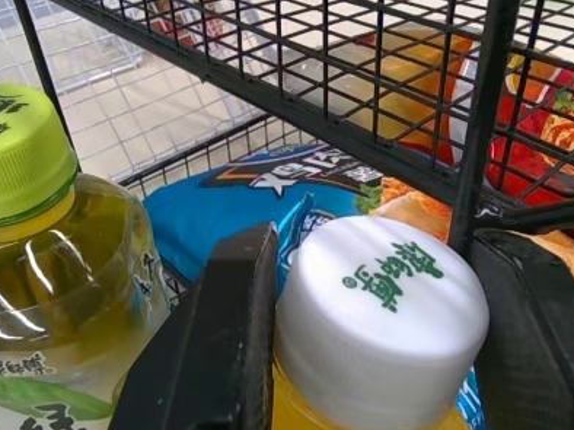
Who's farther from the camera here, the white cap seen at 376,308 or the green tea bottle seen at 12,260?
green tea bottle
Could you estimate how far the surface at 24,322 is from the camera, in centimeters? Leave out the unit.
13.5
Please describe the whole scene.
Two dark gripper fingers sit either side of a white bottle cap with green writing on it. To the left is a clear bottle of yellowish liquid with a green cap, and behind them lies a blue snack packet. Black wire mesh runs across the view, with more colourful packages behind it at the upper right.
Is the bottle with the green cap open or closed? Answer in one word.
Closed
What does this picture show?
A gripper's dark fingers are around the white cap of a bottle, with another bottle and snack packets nearby in black wire baskets.
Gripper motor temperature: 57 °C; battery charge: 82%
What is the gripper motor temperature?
The gripper motor temperature is 57 °C.
